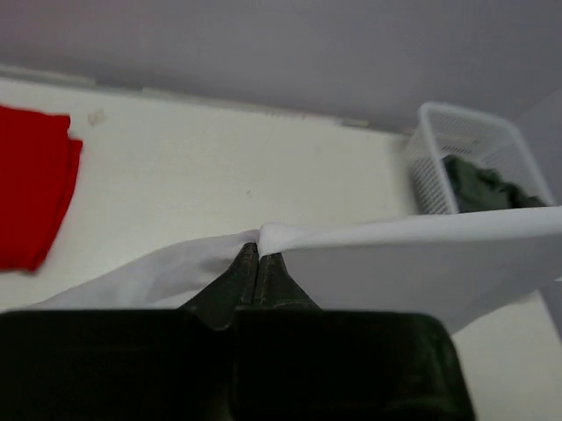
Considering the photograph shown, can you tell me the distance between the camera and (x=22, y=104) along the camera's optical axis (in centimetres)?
50.7

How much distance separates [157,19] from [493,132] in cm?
70.2

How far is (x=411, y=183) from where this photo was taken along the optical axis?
70.3 centimetres

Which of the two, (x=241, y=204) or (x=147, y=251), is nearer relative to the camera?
(x=147, y=251)

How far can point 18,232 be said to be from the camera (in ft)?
1.324

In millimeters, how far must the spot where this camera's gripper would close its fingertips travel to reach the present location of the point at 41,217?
393

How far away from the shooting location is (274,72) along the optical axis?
0.604 m

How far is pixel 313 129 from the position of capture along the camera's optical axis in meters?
0.679

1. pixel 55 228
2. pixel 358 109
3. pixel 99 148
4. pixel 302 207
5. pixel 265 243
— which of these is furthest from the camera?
pixel 358 109

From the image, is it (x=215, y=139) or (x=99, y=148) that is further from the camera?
(x=215, y=139)

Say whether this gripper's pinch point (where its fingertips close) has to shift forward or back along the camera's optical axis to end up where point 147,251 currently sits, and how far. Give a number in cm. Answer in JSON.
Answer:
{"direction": "forward", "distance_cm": 32.6}

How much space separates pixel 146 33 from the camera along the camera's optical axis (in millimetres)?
512

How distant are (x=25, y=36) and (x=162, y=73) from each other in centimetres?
19.2

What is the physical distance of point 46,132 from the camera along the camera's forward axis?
0.466 m

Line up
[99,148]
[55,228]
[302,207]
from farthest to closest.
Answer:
[302,207]
[99,148]
[55,228]

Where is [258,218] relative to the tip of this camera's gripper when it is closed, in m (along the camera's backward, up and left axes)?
(-0.404, 0.009, 0.020)

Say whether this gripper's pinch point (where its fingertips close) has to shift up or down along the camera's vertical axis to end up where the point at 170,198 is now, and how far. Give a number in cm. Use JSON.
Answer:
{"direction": "up", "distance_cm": 4.0}

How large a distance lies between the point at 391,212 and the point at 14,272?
1.939 ft

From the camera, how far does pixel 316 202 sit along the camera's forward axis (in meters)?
0.605

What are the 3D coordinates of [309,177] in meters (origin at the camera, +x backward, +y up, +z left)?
(-0.622, 0.065, -0.063)

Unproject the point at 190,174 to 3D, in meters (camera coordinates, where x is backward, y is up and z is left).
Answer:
(-0.548, 0.063, 0.132)

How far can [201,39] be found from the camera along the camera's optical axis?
1.741 feet

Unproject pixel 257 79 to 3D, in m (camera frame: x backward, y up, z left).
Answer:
(-0.612, 0.240, 0.030)

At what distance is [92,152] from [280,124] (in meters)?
0.328

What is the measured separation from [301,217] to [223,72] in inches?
11.17

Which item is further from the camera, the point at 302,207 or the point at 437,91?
the point at 437,91

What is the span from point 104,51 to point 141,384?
2.038 ft
